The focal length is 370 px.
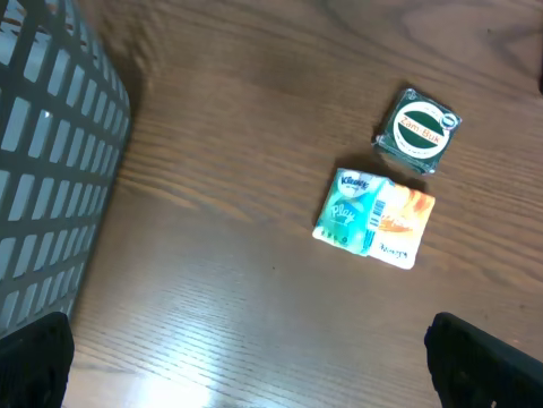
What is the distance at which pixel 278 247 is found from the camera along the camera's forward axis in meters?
0.382

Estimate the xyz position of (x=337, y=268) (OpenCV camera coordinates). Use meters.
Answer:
(0.067, 0.066, 0.384)

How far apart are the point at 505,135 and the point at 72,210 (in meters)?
0.425

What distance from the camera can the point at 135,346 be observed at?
37.0cm

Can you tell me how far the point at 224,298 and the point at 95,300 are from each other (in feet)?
0.443

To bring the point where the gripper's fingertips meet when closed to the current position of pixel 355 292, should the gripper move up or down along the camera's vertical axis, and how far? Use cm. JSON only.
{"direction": "down", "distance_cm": 5.8}

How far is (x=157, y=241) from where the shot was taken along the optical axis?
0.375 metres

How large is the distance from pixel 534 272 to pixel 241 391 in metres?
0.326

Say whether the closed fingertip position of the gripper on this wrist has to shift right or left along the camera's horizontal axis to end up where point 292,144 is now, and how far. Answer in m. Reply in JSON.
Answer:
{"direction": "right", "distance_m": 0.029}

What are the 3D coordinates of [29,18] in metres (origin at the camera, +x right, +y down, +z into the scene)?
(-0.112, -0.086, 0.161)

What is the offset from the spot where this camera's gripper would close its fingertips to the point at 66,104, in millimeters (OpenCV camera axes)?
(-121, -96, 126)

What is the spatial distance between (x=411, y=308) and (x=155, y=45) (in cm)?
38.4

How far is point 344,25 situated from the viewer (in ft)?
1.298

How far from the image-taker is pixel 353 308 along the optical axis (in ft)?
1.258

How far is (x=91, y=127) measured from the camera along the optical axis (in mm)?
268

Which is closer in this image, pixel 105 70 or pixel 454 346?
pixel 454 346

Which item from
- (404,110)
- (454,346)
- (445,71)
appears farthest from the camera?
(445,71)

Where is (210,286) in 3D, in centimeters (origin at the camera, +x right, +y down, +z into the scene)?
(-6.3, 8.5, 37.6)

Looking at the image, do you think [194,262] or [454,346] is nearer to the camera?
[454,346]

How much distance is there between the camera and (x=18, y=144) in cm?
17.9

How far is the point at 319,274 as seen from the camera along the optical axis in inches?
15.07

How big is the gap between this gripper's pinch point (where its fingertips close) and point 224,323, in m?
0.297

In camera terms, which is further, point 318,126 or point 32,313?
point 318,126

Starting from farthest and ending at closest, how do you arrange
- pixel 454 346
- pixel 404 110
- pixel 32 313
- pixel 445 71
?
pixel 445 71, pixel 404 110, pixel 32 313, pixel 454 346

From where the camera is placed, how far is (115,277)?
372 millimetres

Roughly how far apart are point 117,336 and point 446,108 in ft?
1.329

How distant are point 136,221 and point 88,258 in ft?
0.199
